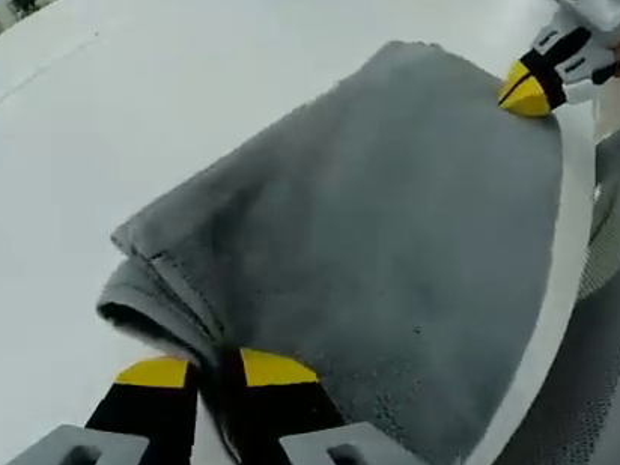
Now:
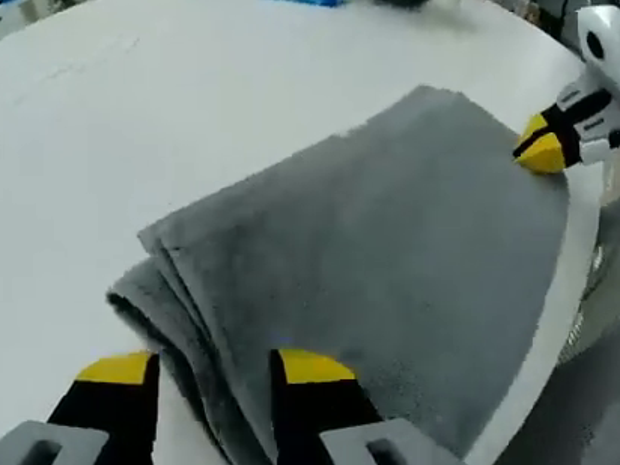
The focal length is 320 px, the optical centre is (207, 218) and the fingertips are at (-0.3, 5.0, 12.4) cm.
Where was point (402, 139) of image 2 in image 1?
[377, 98]
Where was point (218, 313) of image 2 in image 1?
[212, 311]
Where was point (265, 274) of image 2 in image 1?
[249, 265]
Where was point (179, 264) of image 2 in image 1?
[160, 264]
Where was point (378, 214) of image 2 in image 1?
[361, 184]
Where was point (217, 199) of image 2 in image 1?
[189, 187]
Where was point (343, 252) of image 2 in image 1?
[329, 230]
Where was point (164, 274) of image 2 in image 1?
[151, 275]
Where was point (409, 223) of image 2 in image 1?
[397, 188]
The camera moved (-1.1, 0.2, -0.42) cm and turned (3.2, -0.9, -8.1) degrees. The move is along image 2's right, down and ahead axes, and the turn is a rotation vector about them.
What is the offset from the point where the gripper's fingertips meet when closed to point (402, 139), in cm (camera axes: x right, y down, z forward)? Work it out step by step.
Match in image 1: (377, 98)
Lens distortion: too large to triangulate
Depth ≈ 19.7 cm
Right of the camera ≈ 14.3 cm
Down from the camera ≈ -5.8 cm
From the fingertips = (right, down, depth) - fingertips = (14.3, -5.8, 19.7) - (-0.3, 5.0, 12.4) = (14.6, -10.8, 7.3) cm
Between the fingers? no
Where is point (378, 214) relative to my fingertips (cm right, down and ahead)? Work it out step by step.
Match in image 1: (361, 184)
Lens distortion: too large to triangulate
Depth ≈ 16.2 cm
Right of the camera ≈ 9.7 cm
Down from the camera ≈ -0.2 cm
From the fingertips = (right, down, depth) - fingertips = (9.7, -0.2, 16.2) - (-0.3, 5.0, 12.4) = (10.0, -5.2, 3.8) cm
Between the fingers? no
